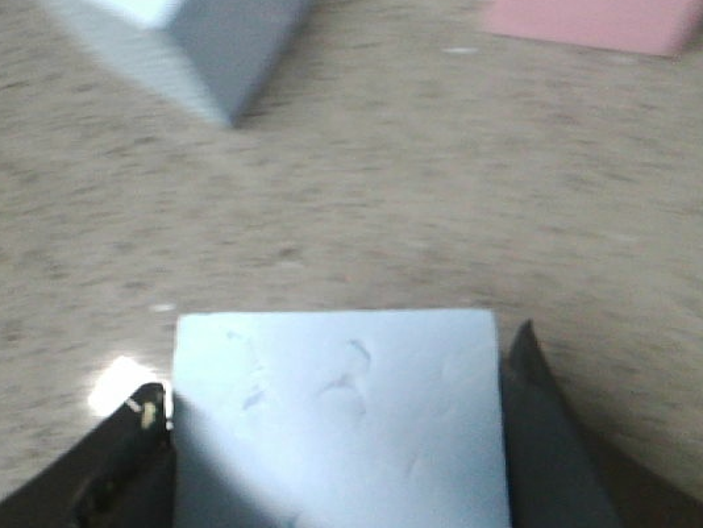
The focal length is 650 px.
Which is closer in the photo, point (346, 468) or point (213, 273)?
point (346, 468)

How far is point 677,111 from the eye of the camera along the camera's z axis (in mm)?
213

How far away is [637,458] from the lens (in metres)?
0.19

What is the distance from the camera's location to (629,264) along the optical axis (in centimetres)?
20.1

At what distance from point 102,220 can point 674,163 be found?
18.8 cm

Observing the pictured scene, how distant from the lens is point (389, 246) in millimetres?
209

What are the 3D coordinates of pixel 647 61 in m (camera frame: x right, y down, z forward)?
(0.097, -0.067, 0.219)

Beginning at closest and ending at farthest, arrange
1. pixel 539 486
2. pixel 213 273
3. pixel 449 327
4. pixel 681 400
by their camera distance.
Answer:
pixel 539 486
pixel 449 327
pixel 681 400
pixel 213 273

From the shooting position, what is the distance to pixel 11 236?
0.22 metres

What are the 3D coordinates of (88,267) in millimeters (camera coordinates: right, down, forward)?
(-89, 1, 216)

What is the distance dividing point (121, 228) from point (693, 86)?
19.4cm

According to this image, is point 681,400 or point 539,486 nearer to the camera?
point 539,486

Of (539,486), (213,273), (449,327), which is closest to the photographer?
(539,486)

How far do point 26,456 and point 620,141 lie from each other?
0.694 ft

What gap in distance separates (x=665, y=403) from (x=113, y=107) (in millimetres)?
204

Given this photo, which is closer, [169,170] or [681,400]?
[681,400]

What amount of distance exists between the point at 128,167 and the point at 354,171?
8.0cm

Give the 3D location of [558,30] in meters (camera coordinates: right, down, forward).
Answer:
(0.069, -0.077, 0.219)

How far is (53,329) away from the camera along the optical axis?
211mm

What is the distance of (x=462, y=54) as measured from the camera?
0.742 feet

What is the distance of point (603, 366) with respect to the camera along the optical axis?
0.19 m

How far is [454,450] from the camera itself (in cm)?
11.1
